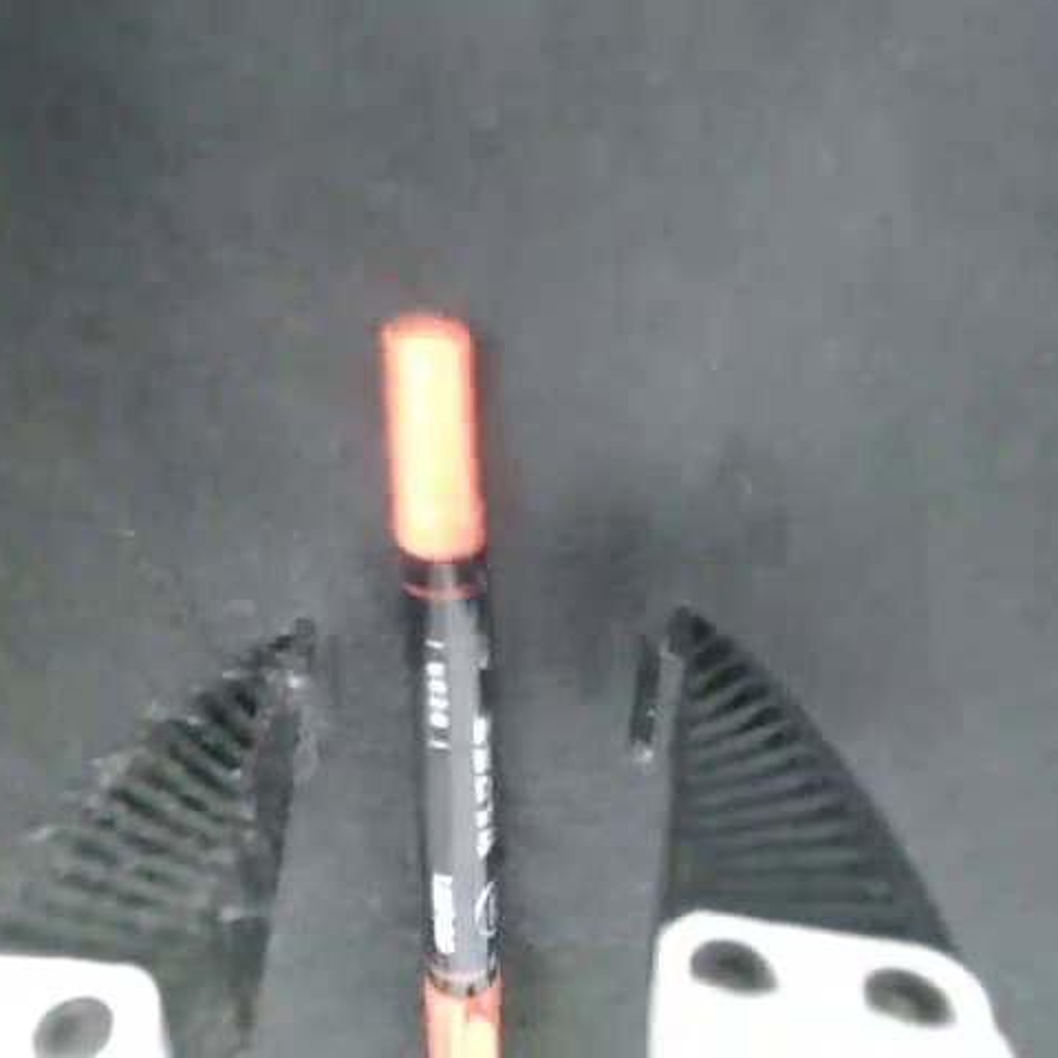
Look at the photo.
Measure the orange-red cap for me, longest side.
3.0 centimeters.
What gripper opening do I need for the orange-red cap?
1.1 centimeters.
